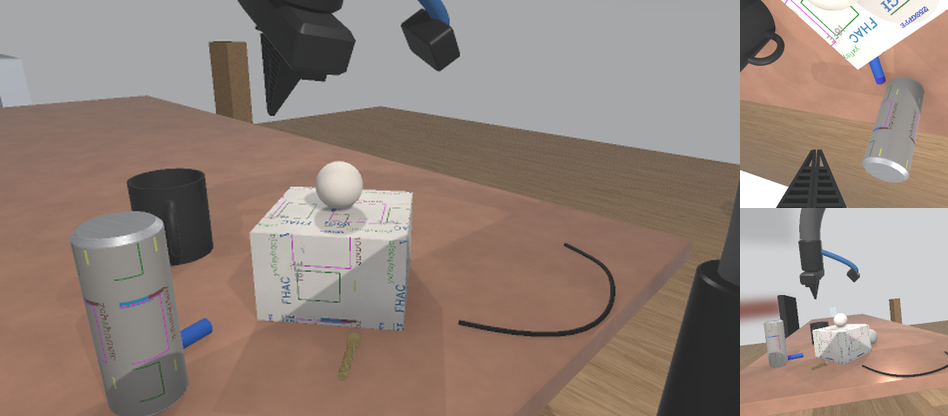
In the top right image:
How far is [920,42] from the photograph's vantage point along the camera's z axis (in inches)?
10.18

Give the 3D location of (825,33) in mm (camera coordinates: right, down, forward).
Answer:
(-16, -59, 184)

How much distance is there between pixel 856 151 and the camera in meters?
2.267

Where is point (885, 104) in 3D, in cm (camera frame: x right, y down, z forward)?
(5.3, 0.1, 28.2)

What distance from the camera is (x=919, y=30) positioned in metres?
0.247

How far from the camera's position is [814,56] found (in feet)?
1.102

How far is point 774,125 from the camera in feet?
8.251

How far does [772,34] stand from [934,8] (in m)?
0.224

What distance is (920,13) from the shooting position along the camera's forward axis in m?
0.145

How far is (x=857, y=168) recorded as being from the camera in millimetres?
2611

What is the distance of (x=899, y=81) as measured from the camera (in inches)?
11.67

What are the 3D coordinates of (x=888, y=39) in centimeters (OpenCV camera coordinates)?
(3.4, -4.9, 16.7)

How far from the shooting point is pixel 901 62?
28.9 centimetres
